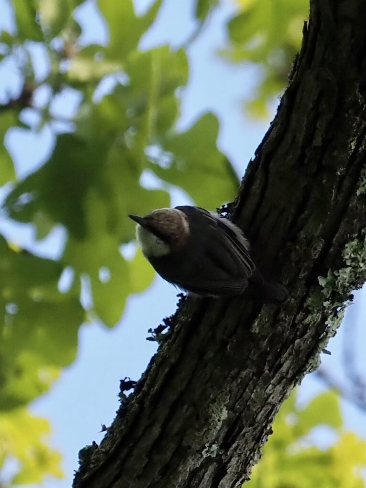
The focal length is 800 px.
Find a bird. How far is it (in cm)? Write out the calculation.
Location: (203, 253)
Opposite edges: (129, 214), (285, 299)
Apparent span = sqrt((285 - 129)^2 + (299 - 214)^2) = 178 px
True span ≈ 9.3 cm
Depth = focal length * true span / apparent span = 800 * 9.3 / 178 = 41.8 cm
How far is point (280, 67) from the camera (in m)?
0.51
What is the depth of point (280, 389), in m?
0.37
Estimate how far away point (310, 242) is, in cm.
36.5
